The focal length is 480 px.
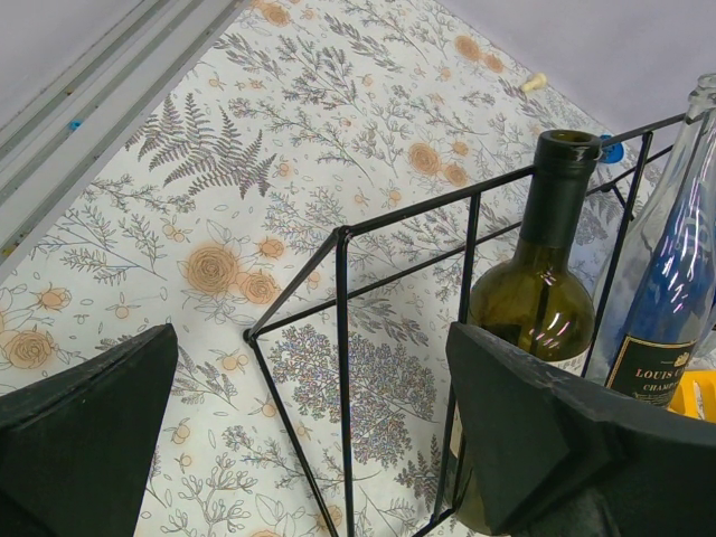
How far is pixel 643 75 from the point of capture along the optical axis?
0.64 meters

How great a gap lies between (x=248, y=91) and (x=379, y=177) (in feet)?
0.51

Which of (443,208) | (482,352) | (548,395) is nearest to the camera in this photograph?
(548,395)

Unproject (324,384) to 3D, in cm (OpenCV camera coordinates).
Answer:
(-2.8, 9.6, 39.5)

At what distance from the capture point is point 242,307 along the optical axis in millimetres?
388

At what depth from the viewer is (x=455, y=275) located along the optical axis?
0.49 metres

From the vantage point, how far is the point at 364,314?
0.43 meters

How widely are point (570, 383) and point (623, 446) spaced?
0.03 meters

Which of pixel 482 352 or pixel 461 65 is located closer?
pixel 482 352

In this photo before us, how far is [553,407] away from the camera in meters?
0.09

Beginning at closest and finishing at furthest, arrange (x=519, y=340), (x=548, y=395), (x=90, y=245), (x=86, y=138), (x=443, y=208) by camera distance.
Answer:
(x=548, y=395) < (x=519, y=340) < (x=90, y=245) < (x=86, y=138) < (x=443, y=208)

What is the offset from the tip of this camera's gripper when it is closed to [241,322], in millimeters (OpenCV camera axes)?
(-81, 24, 235)

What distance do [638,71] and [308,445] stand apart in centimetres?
61.6

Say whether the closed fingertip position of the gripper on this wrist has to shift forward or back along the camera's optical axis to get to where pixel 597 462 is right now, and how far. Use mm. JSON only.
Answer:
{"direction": "back", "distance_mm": 75}

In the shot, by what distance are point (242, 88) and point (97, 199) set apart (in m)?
0.18

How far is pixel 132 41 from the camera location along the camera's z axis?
0.46m

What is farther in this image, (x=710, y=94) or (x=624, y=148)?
(x=624, y=148)

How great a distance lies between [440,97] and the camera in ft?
1.89

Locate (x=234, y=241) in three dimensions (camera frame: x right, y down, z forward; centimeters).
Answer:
(-10.6, -2.3, 40.4)

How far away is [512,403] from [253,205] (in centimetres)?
35.4

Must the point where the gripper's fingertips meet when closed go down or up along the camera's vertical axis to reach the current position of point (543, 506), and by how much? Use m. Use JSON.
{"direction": "down", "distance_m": 0.023}

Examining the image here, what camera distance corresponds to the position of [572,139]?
248 mm

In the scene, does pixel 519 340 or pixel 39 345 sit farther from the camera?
pixel 39 345

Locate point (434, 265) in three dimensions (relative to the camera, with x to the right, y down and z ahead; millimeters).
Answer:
(75, -3, 485)

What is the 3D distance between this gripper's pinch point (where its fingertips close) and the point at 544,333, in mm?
175

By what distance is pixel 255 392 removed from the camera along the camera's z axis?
369mm

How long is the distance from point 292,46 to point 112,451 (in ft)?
1.62
